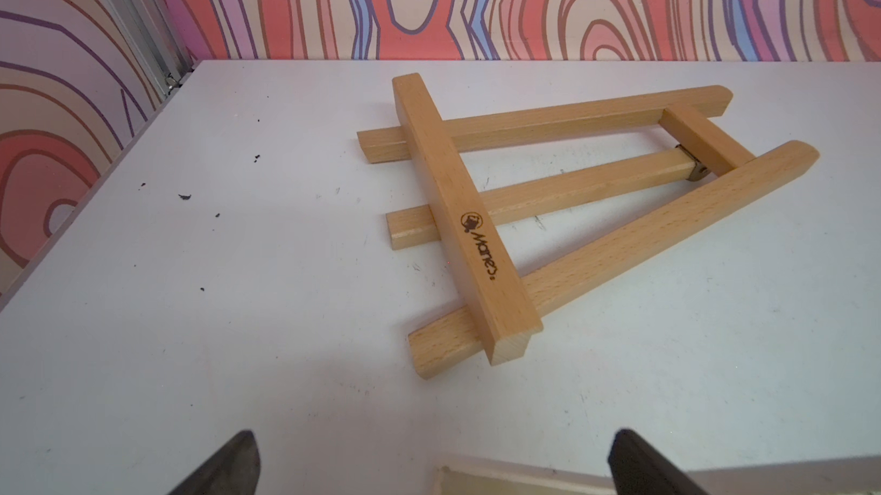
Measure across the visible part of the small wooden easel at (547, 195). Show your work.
True span ≈ 23.1 cm
Endpoints: (390, 234), (744, 148)
Span in the image = sqrt((744 - 390)^2 + (234 - 148)^2) = 364 px
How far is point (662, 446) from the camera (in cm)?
15.8
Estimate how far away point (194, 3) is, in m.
0.37
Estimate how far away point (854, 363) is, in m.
0.18
